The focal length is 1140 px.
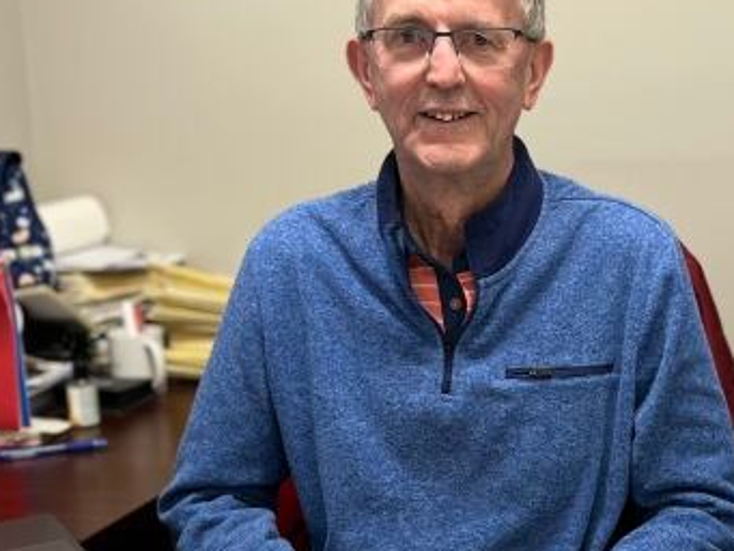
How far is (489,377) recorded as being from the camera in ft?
4.23

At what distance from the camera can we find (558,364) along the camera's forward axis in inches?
50.6

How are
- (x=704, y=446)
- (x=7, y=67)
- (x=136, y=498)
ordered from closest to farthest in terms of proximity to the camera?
1. (x=704, y=446)
2. (x=136, y=498)
3. (x=7, y=67)

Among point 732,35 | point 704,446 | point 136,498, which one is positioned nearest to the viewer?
point 704,446

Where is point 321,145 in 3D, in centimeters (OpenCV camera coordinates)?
(-9, -26, 235)

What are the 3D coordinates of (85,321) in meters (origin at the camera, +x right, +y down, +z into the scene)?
(-0.49, 0.08, 2.11)

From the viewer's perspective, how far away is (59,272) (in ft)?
7.30

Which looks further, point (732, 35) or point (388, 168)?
point (732, 35)

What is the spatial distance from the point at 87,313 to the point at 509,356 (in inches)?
42.7

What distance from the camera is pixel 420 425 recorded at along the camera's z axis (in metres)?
1.31

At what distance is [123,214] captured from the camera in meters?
2.51

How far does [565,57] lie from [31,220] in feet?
3.32

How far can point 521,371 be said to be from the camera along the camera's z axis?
1.29 m

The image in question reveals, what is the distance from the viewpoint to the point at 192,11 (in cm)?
240

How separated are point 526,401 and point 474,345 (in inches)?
3.5

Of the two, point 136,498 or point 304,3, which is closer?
point 136,498

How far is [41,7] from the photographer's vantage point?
8.25ft

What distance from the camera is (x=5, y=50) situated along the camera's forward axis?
247cm

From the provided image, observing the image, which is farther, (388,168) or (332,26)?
(332,26)

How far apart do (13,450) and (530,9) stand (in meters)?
1.03

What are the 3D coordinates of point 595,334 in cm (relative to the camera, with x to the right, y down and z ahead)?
(26, 7, 129)

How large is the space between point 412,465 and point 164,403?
0.89 metres

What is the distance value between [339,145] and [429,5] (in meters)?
1.05
